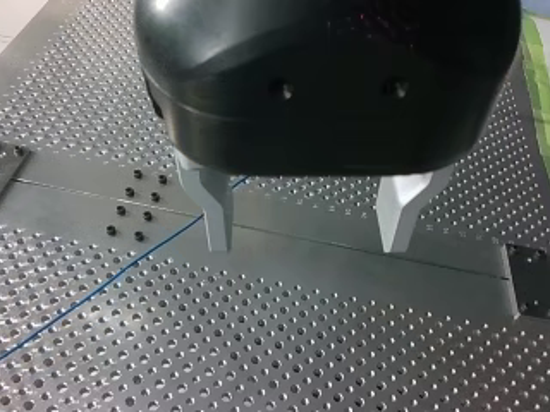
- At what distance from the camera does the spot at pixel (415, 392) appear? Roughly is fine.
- about 49 centimetres
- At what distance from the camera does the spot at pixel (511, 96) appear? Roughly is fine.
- about 85 centimetres
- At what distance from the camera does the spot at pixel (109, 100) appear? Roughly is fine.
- about 71 centimetres
